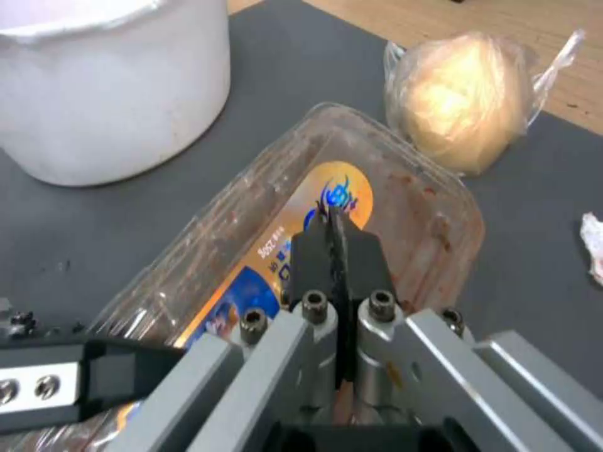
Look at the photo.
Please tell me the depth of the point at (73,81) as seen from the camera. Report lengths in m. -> 0.19 meters
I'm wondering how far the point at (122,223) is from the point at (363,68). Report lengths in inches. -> 10 inches
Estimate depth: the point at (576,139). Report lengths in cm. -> 23 centimeters
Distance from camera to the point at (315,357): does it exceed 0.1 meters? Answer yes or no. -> no
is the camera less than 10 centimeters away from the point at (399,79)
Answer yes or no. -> no
